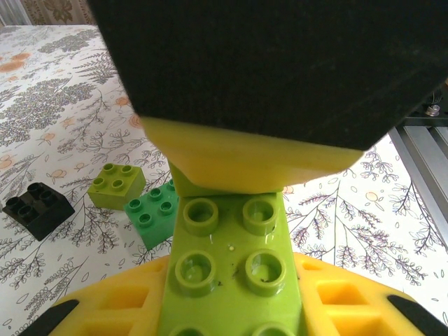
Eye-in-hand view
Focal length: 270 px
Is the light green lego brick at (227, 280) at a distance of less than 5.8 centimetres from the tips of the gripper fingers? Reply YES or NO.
YES
